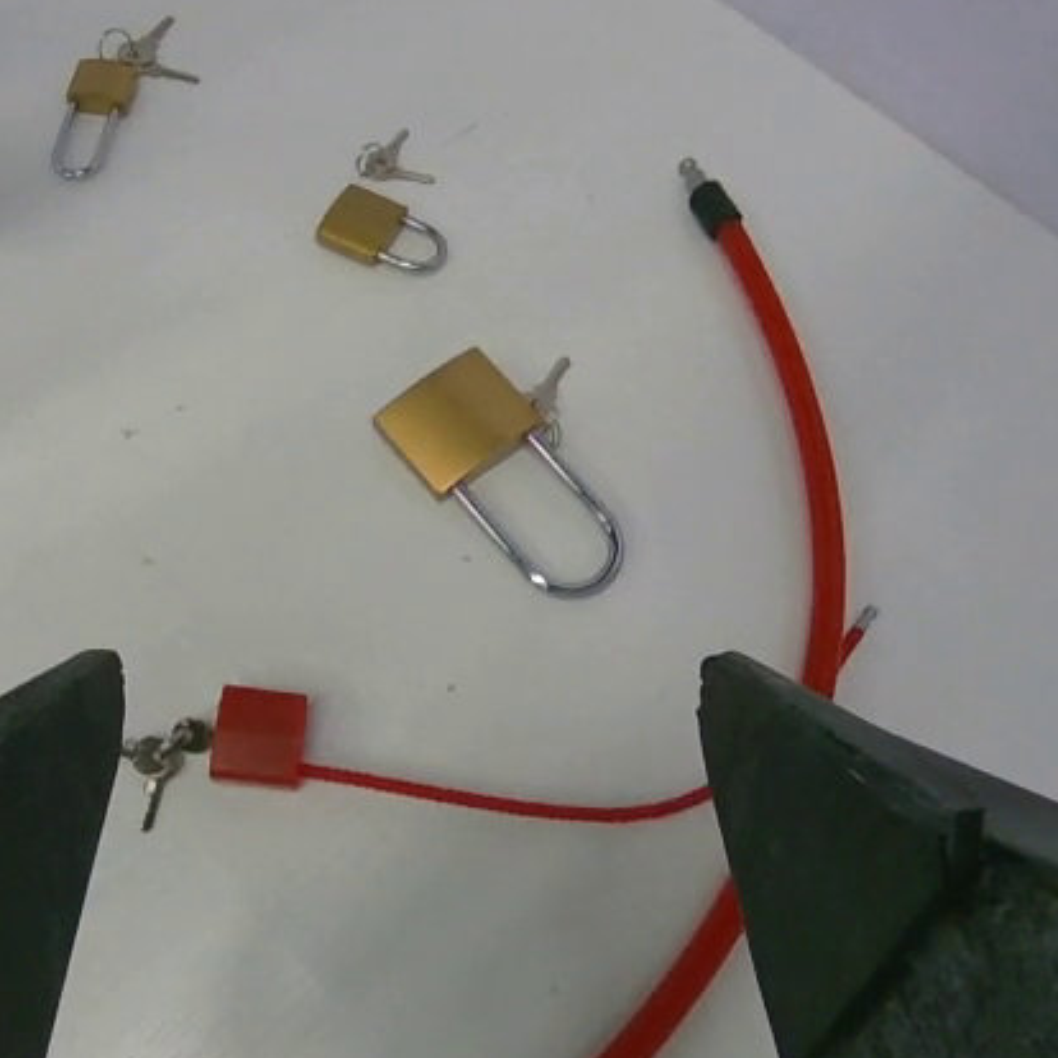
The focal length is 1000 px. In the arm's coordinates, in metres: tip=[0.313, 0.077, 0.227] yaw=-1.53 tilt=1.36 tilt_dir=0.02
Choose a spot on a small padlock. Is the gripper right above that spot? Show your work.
Small padlock: at (359, 228)
Spot straight below the gripper: (371, 902)
Error right in the image ≈ -0.012 m
Error up in the image ≈ 0.298 m
Image right, in the arm's axes = (cos(yaw), sin(yaw)) = (cos(-1.53), sin(-1.53)) = (0.041, -0.999)
Image up, in the arm's axes = (-sin(yaw), cos(yaw)) = (0.999, 0.041)
Move = error right × image right + error up × image up = -0.012 × (0.041, -0.999) + 0.298 × (0.999, 0.041) = (0.297, 0.024) m
Goal = tip + move = (0.313, 0.077) + (0.297, 0.024) = (0.610, 0.101) m
Length of the move = √(0.297² + 0.024²) = 0.298 m
Lined up (within 0.02 m)? 0.298 ≥ 0.02, so no
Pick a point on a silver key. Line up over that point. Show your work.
Silver key: at (382, 159)
Spot straight below the gripper: (371, 902)
Error right in the image ≈ -0.002 m
Error up in the image ≈ 0.353 m
Image right, in the arm's axes = (cos(yaw), sin(yaw)) = (cos(-1.53), sin(-1.53)) = (0.041, -0.999)
Image up, in the arm's axes = (-sin(yaw), cos(yaw)) = (0.999, 0.041)
Move = error right × image right + error up × image up = -0.002 × (0.041, -0.999) + 0.353 × (0.999, 0.041) = (0.353, 0.016) m
Goal = tip + move = (0.313, 0.077) + (0.353, 0.016) = (0.666, 0.093) m
Length of the move = √(0.353² + 0.016²) = 0.353 m
Already lined up (within 0.02 m)? 0.353 ≥ 0.02, so no
